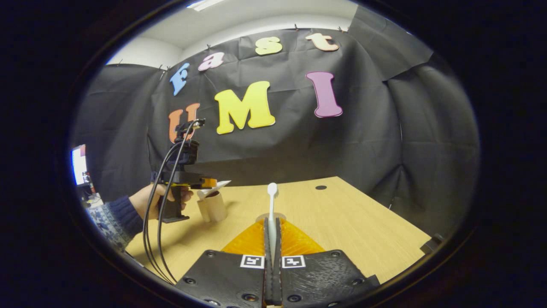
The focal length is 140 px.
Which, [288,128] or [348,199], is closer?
[348,199]

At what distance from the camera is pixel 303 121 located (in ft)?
2.143

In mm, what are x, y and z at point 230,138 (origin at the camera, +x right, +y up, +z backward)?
(-255, 125, -742)

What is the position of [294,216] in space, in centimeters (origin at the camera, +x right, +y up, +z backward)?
(6.2, -20.6, -38.8)

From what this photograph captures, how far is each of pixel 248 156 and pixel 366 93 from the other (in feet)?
2.647

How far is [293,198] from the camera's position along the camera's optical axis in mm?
532

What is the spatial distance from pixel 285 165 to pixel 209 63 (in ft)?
3.499

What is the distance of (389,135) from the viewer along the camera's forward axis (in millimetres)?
551

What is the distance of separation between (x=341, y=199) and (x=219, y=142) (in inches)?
27.96

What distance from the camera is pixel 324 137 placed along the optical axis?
2.159ft

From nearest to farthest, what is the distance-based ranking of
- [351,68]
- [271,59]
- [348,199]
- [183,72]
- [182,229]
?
[182,229]
[348,199]
[351,68]
[271,59]
[183,72]

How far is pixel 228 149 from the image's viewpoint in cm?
74.8

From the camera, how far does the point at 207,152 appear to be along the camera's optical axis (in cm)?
76.8

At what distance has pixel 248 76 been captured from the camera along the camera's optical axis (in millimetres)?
699

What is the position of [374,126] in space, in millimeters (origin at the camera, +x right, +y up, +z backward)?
(544, 196, -579)

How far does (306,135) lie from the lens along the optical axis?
0.669 m

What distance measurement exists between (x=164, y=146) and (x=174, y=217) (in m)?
0.992

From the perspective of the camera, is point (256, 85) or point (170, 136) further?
point (170, 136)

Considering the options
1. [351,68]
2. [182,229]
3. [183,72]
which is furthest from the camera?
[183,72]

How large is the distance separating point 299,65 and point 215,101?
586mm

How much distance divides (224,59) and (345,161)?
3.770ft

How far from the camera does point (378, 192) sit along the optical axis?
0.602 metres

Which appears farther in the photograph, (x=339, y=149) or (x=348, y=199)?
(x=339, y=149)
